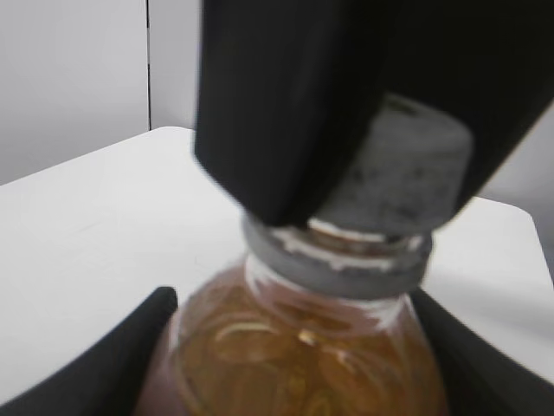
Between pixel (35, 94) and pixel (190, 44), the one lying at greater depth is pixel (190, 44).
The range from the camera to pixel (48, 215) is 0.421 m.
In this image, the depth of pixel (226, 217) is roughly 0.456 m.
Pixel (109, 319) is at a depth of 0.304 m.
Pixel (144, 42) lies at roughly 0.707 m from the camera.
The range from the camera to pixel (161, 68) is 0.712 m.
